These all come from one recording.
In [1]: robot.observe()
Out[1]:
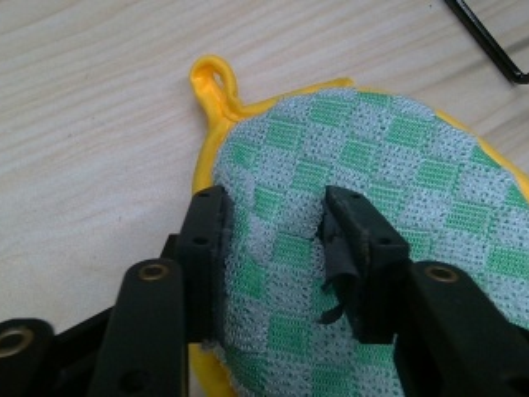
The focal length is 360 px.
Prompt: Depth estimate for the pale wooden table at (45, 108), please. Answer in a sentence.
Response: The camera depth at the pale wooden table at (45, 108) is 13.9 cm.

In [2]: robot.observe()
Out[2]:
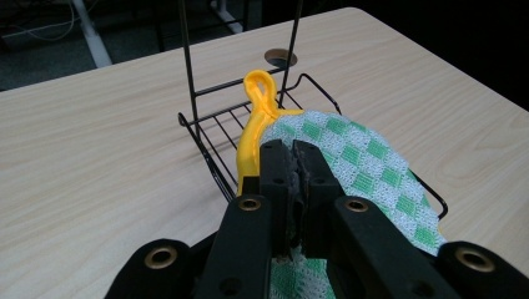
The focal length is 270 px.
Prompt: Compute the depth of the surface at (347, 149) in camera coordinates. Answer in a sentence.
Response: The camera sees the surface at (347, 149) at a depth of 14.2 cm.

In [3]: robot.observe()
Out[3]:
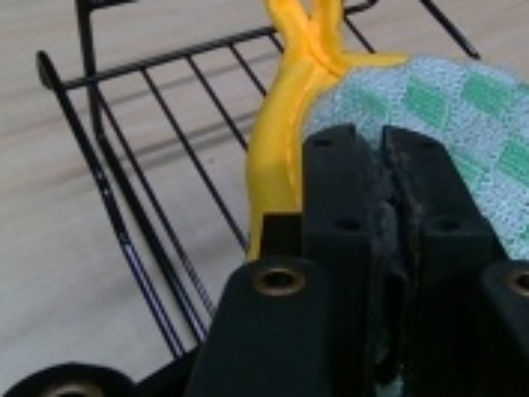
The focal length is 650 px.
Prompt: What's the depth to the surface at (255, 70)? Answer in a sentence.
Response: In camera coordinates, the surface at (255, 70) has a depth of 29.0 cm.

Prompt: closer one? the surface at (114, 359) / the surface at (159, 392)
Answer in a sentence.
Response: For the surface at (114, 359) versus the surface at (159, 392), closer to the camera is the surface at (159, 392).

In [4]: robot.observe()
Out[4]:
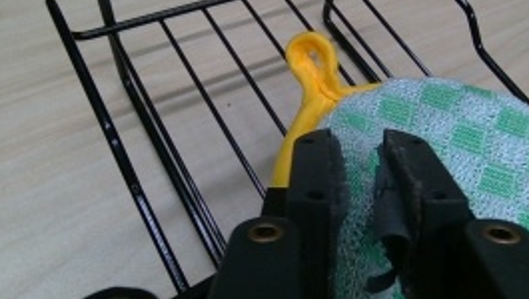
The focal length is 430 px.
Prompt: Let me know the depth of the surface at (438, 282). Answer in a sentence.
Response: Seen from the camera, the surface at (438, 282) lies at a depth of 7.4 cm.

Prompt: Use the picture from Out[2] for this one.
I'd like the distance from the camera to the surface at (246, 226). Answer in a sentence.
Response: Relative to the camera, the surface at (246, 226) sits at a depth of 6.5 cm.

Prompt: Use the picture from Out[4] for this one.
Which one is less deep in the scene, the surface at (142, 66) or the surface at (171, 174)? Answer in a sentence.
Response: Between the surface at (142, 66) and the surface at (171, 174), the lens is nearest to the surface at (171, 174).

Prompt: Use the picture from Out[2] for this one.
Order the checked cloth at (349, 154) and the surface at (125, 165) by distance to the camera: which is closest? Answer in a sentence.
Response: Comparing the checked cloth at (349, 154) and the surface at (125, 165), the smaller distance from the camera belongs to the checked cloth at (349, 154).

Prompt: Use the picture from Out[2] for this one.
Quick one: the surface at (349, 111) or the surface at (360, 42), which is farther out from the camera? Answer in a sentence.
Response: Of the surface at (360, 42) and the surface at (349, 111), the more remote from the camera is the surface at (360, 42).

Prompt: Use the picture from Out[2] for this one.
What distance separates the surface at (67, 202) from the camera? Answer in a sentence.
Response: The z-distance from the camera to the surface at (67, 202) is 23.5 cm.

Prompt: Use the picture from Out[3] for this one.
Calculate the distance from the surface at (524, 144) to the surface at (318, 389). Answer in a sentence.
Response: The straight-line distance between the surface at (524, 144) and the surface at (318, 389) is 9.9 cm.

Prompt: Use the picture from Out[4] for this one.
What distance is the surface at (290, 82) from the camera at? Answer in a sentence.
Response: Relative to the camera, the surface at (290, 82) sits at a depth of 20.8 cm.

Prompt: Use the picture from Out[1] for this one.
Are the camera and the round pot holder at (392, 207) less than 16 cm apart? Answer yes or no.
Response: yes

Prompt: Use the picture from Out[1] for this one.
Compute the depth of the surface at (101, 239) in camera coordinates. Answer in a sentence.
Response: Along the camera's viewing axis, the surface at (101, 239) is 12.6 cm out.

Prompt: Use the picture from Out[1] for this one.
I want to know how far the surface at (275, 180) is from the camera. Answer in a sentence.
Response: The surface at (275, 180) lies at roughly 9.6 cm from the camera.

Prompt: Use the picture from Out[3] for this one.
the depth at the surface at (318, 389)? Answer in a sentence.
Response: The range from the camera to the surface at (318, 389) is 5.9 cm.

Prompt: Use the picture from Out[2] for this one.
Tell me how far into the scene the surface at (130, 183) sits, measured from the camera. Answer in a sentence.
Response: The z-distance from the camera to the surface at (130, 183) is 25.3 cm.

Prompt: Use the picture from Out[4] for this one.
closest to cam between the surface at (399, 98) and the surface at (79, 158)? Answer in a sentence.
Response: Out of the surface at (399, 98) and the surface at (79, 158), closest to the camera is the surface at (399, 98).

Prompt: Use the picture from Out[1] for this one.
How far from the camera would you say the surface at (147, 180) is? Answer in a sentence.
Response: Relative to the camera, the surface at (147, 180) sits at a depth of 13.3 cm.

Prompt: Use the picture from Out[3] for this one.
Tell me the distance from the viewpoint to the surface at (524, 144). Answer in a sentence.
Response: The camera sees the surface at (524, 144) at a depth of 13.8 cm.

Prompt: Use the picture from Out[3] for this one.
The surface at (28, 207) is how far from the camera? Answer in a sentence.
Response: The distance from the camera to the surface at (28, 207) comes out to 23.7 cm.

